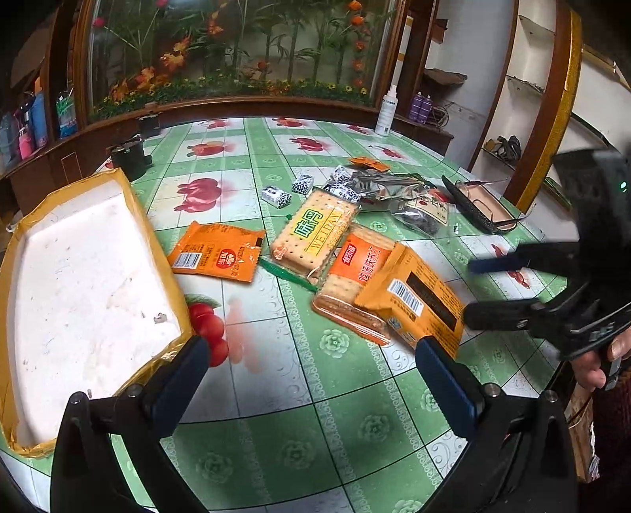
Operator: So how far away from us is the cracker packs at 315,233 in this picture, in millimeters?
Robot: 212
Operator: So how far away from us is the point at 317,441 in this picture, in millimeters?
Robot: 114
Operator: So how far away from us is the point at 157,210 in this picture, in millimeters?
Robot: 247
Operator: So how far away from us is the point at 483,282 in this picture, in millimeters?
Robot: 248
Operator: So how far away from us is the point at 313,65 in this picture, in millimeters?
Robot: 1102
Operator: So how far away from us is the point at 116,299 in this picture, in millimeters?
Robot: 151
